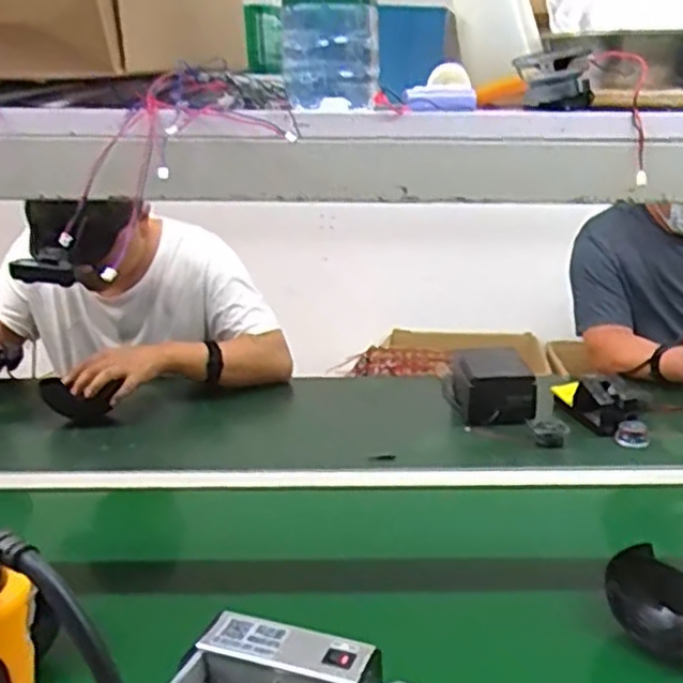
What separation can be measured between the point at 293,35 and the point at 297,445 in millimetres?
1026

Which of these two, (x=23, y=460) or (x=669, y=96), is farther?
(x=23, y=460)

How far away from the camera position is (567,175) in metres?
0.471

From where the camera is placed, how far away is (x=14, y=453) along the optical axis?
125.7 cm

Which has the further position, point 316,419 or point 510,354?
point 316,419

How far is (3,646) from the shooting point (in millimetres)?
264

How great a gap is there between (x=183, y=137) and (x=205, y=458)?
0.985 meters

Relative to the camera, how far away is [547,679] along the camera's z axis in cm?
74.8

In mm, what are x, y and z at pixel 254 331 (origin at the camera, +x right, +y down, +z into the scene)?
(-152, -17, 1321)

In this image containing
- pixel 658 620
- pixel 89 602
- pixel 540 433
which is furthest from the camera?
pixel 540 433

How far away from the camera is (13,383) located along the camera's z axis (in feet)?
4.880

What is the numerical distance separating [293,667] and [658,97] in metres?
0.449

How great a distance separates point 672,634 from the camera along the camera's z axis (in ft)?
2.109

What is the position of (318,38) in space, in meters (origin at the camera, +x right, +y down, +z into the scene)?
(-0.014, -0.193, 0.480)

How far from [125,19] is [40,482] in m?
0.818

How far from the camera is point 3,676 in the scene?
0.270m

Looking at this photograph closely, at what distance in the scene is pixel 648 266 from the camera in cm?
143.7

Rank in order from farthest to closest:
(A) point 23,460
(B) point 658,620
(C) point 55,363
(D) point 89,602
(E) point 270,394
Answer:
1. (C) point 55,363
2. (E) point 270,394
3. (A) point 23,460
4. (D) point 89,602
5. (B) point 658,620

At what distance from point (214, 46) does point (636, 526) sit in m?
1.305

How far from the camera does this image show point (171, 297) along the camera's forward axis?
1353mm

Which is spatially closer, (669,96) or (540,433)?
(669,96)

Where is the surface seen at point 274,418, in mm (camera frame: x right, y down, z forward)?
(-123, 145, 1390)

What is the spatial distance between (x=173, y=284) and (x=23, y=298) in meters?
0.296
